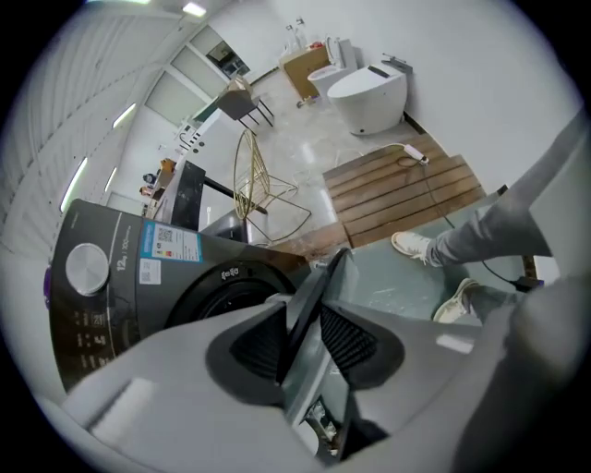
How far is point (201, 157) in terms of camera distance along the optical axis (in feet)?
6.92

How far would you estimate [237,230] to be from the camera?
100.4cm

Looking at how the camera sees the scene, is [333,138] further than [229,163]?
No

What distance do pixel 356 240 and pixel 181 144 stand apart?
11.232ft

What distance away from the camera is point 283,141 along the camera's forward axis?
1532 mm

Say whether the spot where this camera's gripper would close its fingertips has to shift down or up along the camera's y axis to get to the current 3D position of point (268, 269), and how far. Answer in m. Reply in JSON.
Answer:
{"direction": "down", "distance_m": 0.057}

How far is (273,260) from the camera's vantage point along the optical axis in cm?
46.3

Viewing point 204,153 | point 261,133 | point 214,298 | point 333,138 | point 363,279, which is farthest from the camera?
point 204,153

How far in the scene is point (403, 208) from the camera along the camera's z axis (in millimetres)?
686

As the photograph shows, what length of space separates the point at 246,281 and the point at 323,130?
163.2 cm

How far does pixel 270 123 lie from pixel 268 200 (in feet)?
4.40

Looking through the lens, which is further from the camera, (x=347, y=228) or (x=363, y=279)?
(x=347, y=228)

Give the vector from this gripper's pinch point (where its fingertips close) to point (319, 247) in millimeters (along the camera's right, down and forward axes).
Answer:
(109, 19, 651)

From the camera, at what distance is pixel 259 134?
5.970 feet

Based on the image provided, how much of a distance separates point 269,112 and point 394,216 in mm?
2373

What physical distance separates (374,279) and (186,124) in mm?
6217

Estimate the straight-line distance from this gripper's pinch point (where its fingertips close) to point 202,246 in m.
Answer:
0.25

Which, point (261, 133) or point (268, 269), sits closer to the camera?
point (268, 269)

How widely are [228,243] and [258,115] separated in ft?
8.78

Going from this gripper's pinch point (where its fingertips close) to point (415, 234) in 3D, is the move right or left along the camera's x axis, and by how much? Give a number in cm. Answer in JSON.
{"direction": "right", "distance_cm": 51.7}

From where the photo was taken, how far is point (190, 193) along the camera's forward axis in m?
0.63

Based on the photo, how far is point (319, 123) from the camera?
53.38 inches

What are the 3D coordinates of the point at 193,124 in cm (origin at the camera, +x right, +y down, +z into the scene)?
(-353.0, -368.6, 324.3)

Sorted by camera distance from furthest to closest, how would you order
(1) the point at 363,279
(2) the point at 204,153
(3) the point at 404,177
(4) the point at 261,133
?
(2) the point at 204,153 > (4) the point at 261,133 > (3) the point at 404,177 > (1) the point at 363,279

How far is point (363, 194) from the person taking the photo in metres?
0.82

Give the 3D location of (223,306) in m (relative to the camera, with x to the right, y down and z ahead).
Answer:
(-0.159, 0.153, 0.254)

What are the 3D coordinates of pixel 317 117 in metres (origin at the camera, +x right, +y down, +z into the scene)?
(0.222, -1.415, 1.391)
